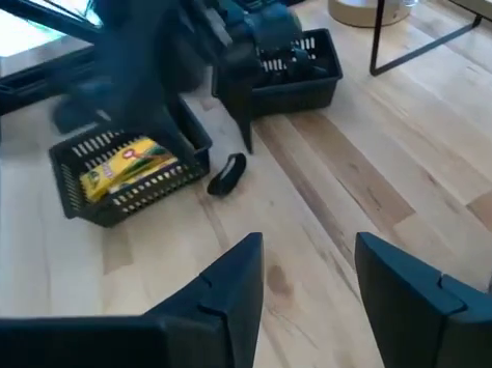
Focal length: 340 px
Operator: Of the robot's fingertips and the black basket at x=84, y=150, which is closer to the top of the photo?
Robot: The black basket at x=84, y=150.
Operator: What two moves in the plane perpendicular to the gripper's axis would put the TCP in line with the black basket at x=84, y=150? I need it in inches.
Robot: Left by 9.5 in, down by 1.6 in.
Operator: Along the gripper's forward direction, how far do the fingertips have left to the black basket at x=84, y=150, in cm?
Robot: 27.7 cm.
